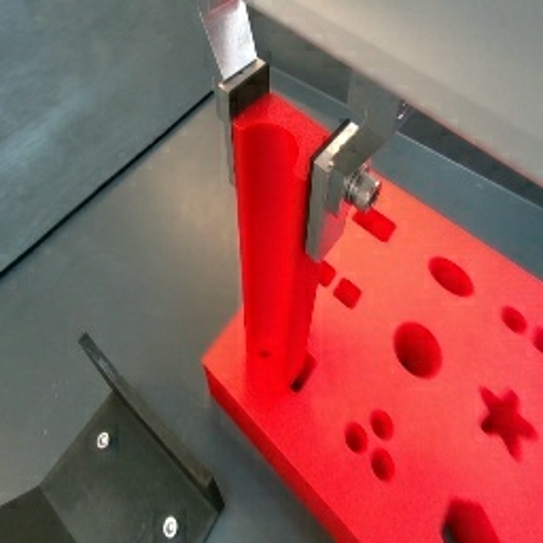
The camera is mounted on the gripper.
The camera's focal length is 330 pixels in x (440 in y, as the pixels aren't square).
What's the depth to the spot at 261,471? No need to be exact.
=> Maybe 26 cm.
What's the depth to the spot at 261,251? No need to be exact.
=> Maybe 16 cm.
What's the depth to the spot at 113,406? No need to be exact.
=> Maybe 27 cm.
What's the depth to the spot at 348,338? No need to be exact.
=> Maybe 26 cm.
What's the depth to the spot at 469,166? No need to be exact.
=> Maybe 42 cm.
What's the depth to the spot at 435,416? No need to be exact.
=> Maybe 23 cm.
